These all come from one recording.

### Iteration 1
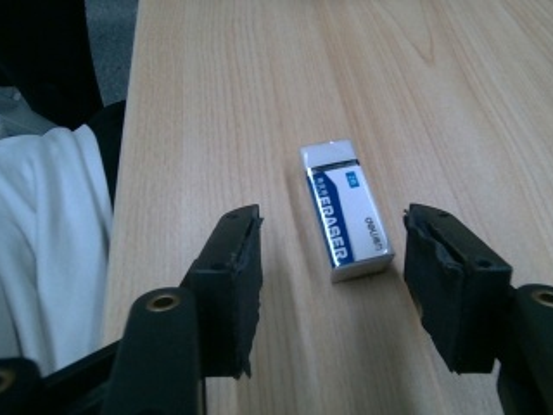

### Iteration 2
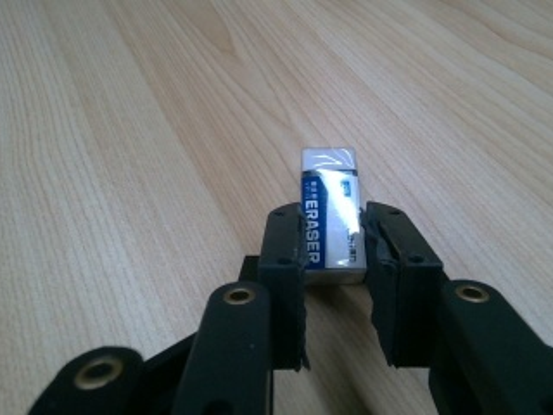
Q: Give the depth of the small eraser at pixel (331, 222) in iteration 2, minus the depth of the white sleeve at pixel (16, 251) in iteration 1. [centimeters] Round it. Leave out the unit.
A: -8
